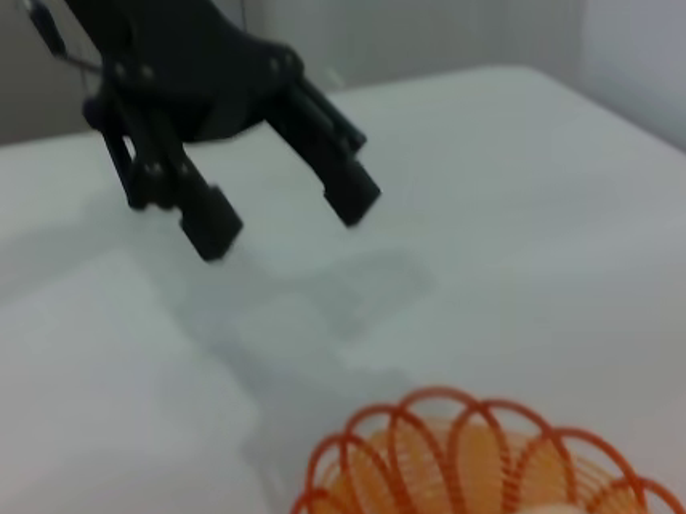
The image puts pixel (x=96, y=441) at a depth of 463 mm.
The image puts pixel (x=540, y=335) at a depth of 543 mm.
The image puts pixel (x=419, y=48) at a depth of 1272 mm.
The image puts pixel (x=521, y=93) at a depth of 849 mm.
The image puts pixel (x=412, y=48) at a depth of 1292 mm.
